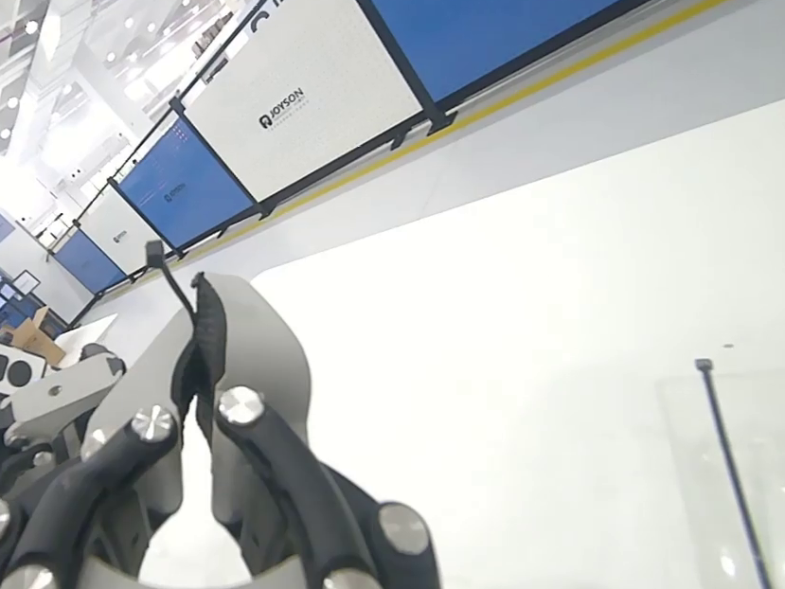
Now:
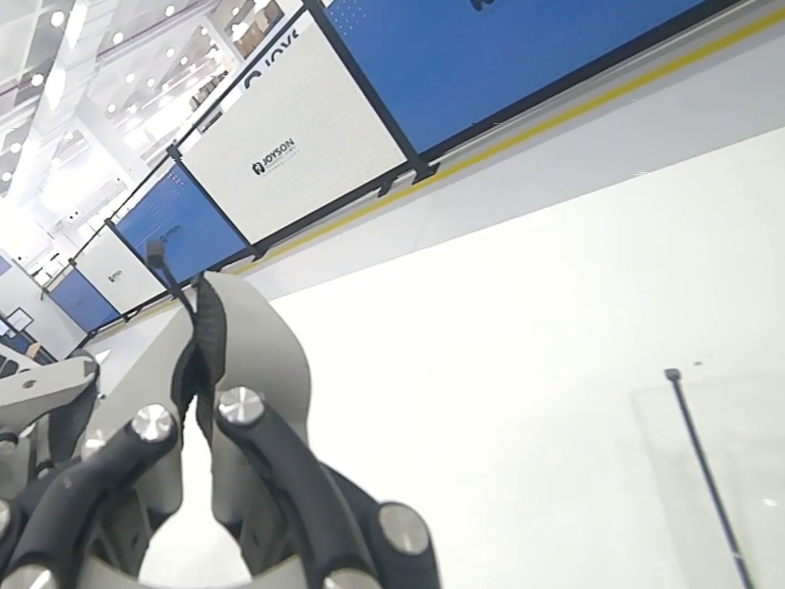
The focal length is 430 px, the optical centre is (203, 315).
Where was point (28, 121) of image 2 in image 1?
[25, 73]
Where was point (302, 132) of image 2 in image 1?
[312, 80]
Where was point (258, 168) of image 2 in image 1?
[265, 120]
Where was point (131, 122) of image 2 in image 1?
[131, 72]
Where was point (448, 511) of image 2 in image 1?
[456, 493]
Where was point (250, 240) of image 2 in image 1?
[257, 197]
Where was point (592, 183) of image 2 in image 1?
[619, 132]
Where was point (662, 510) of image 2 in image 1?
[679, 502]
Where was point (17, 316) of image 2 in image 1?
[23, 279]
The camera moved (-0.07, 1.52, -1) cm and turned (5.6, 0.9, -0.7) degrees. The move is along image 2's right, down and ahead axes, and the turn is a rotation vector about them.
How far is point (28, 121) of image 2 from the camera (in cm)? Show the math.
Match in image 1: (25, 73)
Lens distortion: small
Without the rotation = (25, 73) rotated by (-5.6, -0.9, 0.7) degrees = (28, 122)
Disparity in y = 122 - 121 = 1 px, too small to triangulate
Depth: about 738.9 cm
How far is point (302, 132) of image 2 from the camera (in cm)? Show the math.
Match in image 1: (312, 80)
Lens distortion: small
Without the rotation = (312, 80) rotated by (-5.6, -0.9, 0.7) degrees = (302, 134)
Disparity in y = 134 - 132 = 2 px, too small to triangulate
Depth: about 251.5 cm
